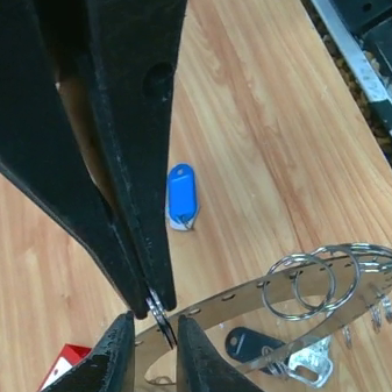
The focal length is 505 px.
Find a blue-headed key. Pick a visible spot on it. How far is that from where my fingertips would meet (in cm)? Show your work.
Where the fingertips would meet: pixel (155, 326), depth ≈ 14.9 cm
Blue-headed key: pixel (182, 197), depth ≈ 37.9 cm
Ahead = object depth - fingertip depth = 37.9 - 14.9 = 23.0 cm
Right of the fingertips ≈ 1.8 cm
Down from the fingertips ≈ -7.0 cm
Straight-line distance = √(ahead² + right² + down²) = √(23.0² + 1.8² + (-7.0)²) = 24.1 cm
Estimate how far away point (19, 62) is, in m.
0.08
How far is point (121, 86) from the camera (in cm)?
10.0
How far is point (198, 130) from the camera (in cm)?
39.2
